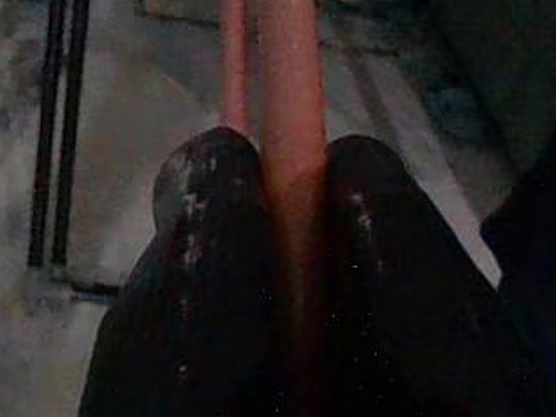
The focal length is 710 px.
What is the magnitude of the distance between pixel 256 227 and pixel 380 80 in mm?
1227

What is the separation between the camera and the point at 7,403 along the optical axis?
743 millimetres

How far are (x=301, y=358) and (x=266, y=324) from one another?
0.012 m

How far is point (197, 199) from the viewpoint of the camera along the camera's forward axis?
71mm

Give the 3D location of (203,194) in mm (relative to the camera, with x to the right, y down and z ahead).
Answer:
(-8, -1, 72)

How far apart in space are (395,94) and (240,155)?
1.198m

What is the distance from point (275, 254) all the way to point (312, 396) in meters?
0.015

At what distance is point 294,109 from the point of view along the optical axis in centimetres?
8.3

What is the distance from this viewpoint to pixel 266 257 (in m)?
0.069

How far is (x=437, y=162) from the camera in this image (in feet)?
3.754

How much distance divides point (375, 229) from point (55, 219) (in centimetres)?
77.5

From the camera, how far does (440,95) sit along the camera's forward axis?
121.3 cm

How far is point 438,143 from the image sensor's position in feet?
3.856

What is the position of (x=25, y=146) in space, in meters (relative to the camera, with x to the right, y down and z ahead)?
(-0.356, -0.087, 0.978)

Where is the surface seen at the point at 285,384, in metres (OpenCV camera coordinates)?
(0.001, 0.018, 0.073)

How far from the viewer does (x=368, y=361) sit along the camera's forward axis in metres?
0.064

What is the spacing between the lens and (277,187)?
0.080m

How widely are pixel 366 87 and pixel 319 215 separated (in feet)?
3.892
